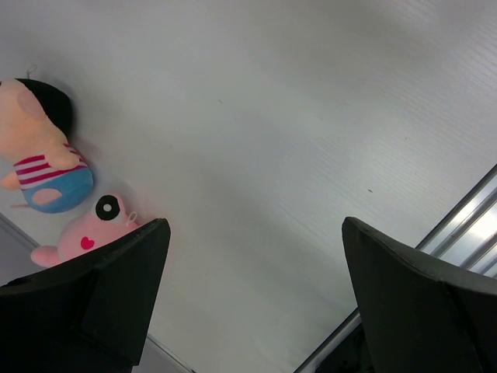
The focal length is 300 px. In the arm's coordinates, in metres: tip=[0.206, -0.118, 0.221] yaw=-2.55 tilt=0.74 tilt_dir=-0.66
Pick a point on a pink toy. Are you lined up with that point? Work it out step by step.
Pink toy: at (106, 223)
Spot straight below the gripper: (306, 174)
Gap right in the picture ≈ -0.226 m
Gap up in the picture ≈ -0.058 m
Picture right, in the arm's axes = (cos(yaw), sin(yaw)) = (cos(-2.55), sin(-2.55)) = (-0.830, -0.558)
Picture up, in the arm's axes = (-sin(yaw), cos(yaw)) = (0.558, -0.830)
Move = gap right × picture right + gap up × picture up = -0.226 × (-0.830, -0.558) + (-0.058) × (0.558, -0.830) = (0.155, 0.174) m
New position = tip + move = (0.206, -0.118) + (0.155, 0.174) = (0.361, 0.056) m
Length of the move = √(0.155² + 0.174²) = 0.233 m
Lined up (within 0.02 m)? 0.233 ≥ 0.02, so no
